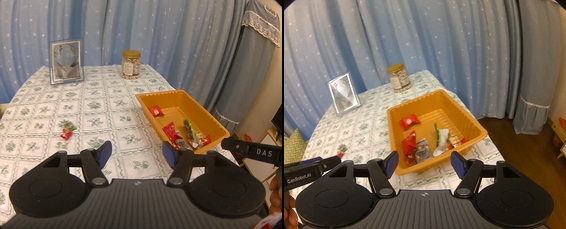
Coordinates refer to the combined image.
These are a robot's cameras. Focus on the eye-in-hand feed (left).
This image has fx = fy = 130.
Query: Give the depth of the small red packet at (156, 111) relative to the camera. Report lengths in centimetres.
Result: 44.9 centimetres
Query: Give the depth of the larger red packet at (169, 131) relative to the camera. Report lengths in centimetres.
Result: 34.8 centimetres
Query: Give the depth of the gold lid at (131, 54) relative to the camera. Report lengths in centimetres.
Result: 61.2 centimetres
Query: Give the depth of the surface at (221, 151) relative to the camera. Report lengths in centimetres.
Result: 35.5 centimetres
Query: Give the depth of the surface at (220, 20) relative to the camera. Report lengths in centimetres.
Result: 83.6 centimetres
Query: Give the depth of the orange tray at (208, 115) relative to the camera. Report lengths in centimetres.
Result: 39.9 centimetres
